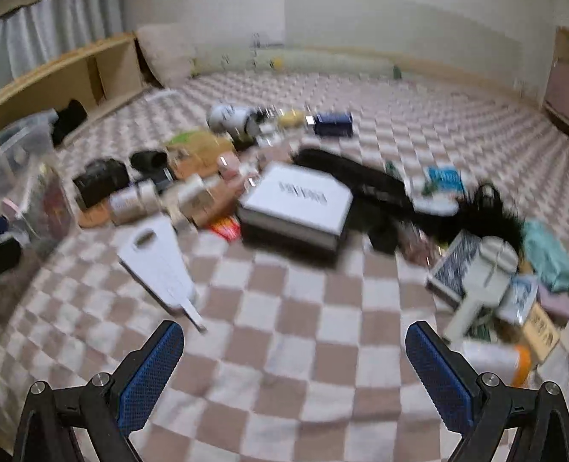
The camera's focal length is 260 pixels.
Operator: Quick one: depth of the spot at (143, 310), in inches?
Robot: 9.5 inches.
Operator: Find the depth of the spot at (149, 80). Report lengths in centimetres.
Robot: 92.3 centimetres or so.
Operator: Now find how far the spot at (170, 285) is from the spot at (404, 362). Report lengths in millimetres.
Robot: 239 millimetres or so.
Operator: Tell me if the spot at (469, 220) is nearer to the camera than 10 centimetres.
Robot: No
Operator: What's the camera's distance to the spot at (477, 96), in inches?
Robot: Around 32.5 inches.
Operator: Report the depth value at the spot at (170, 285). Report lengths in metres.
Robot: Roughly 0.252 metres.
